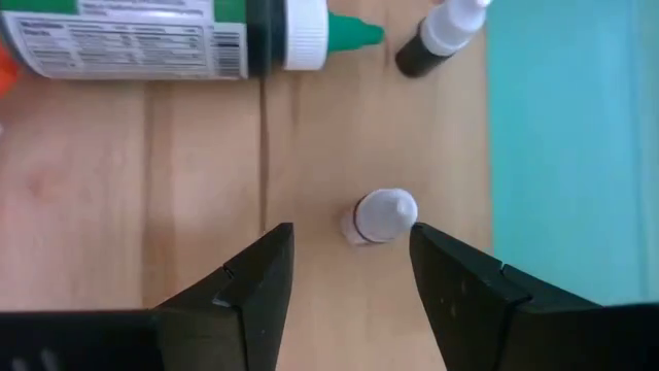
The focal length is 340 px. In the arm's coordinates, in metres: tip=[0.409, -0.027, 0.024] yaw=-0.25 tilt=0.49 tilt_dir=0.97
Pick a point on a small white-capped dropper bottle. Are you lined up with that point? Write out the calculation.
Small white-capped dropper bottle: pixel (380, 215)
Spot straight below the gripper: (340, 236)
Offset right in the picture ≈ 0.008 m
Offset up in the picture ≈ 0.009 m
Picture right, in the arm's axes = (cos(yaw), sin(yaw)) = (cos(-0.25), sin(-0.25)) = (0.969, -0.247)
Picture up, in the arm's axes = (-sin(yaw), cos(yaw)) = (0.247, 0.969)
Move = offset right × picture right + offset up × picture up = 0.008 × (0.969, -0.247) + 0.009 × (0.247, 0.969) = (0.010, 0.007) m
Goal = tip + move = (0.409, -0.027) + (0.010, 0.007) = (0.419, -0.020) m
Length of the move = √(0.010² + 0.007²) = 0.012 m
Lined up (within 0.02 m)? 0.012 < 0.02, so yes
